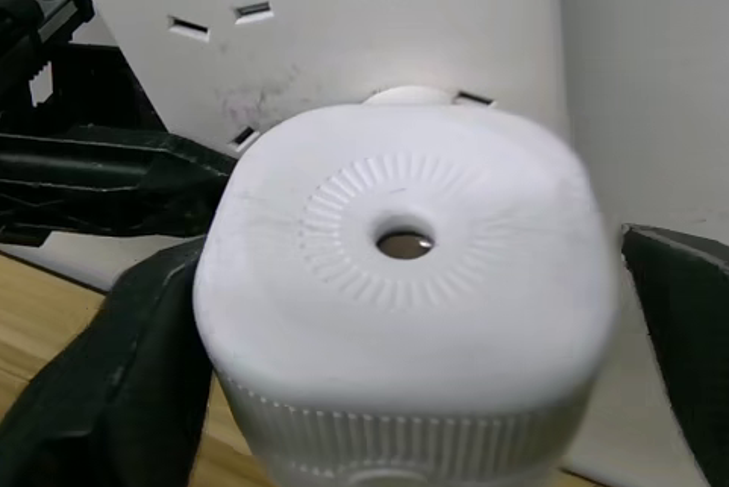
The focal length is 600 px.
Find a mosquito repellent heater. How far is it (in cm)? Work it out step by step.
Location: (405, 285)
Edge pixels: (203, 247), (593, 385)
Apparent size = sqrt((593 - 203)^2 + (385 - 247)^2) = 414 px
Actual size: about 5.2 cm
Depth = focal length * actual size / apparent size = 600 * 5.2 / 414 = 7.5 cm
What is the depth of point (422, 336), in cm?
7.0
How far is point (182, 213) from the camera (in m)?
0.129
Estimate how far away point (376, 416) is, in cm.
6.8
